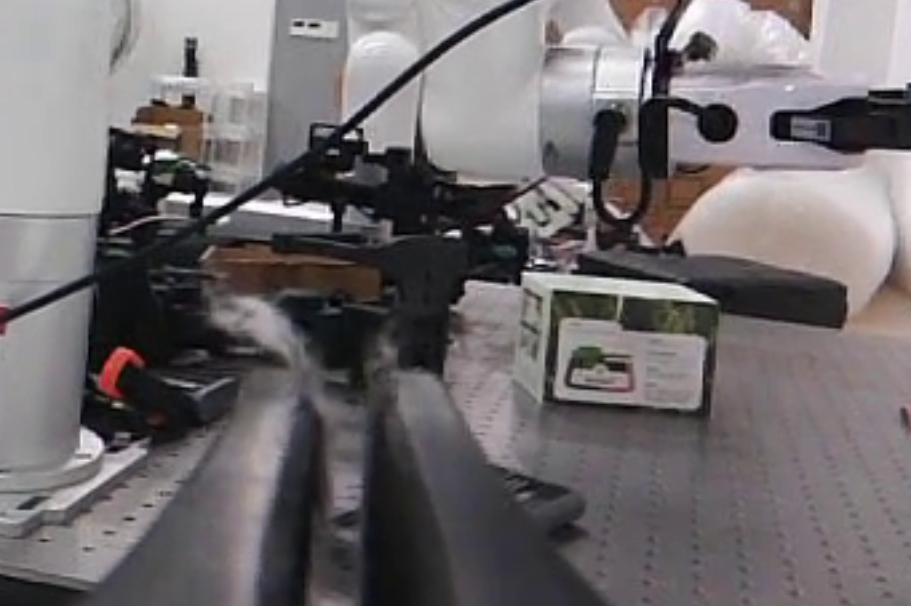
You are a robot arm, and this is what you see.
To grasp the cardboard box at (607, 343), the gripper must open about 0.104 metres.
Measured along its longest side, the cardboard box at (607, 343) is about 0.163 metres.
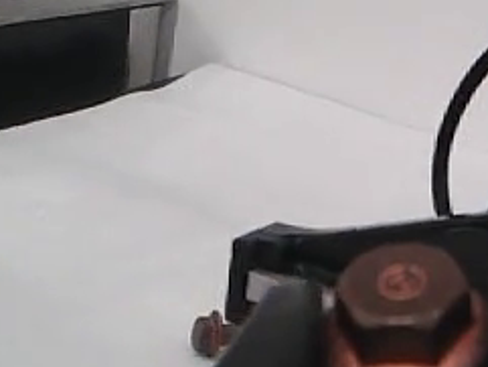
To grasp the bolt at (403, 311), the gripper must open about 0.015 metres.
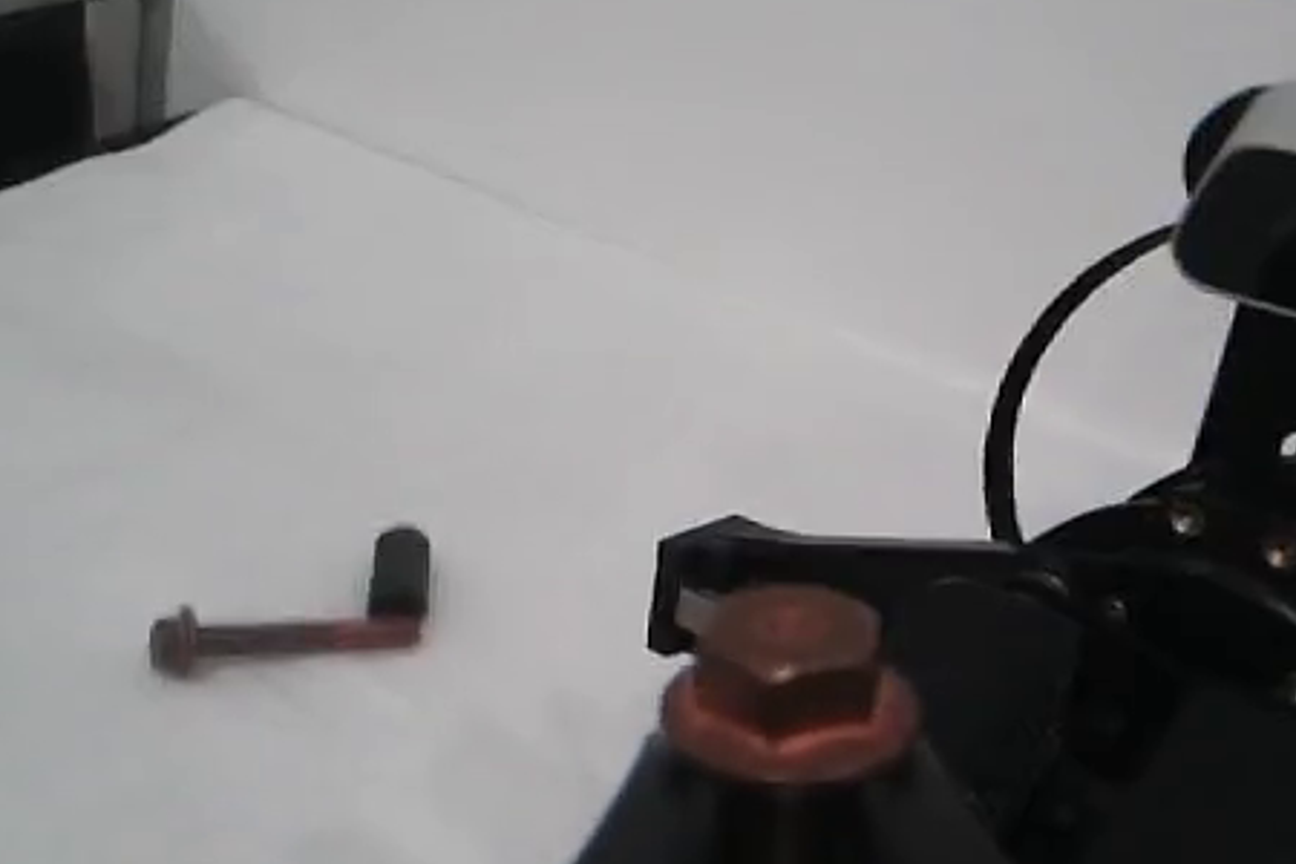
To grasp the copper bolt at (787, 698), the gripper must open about 0.019 metres.
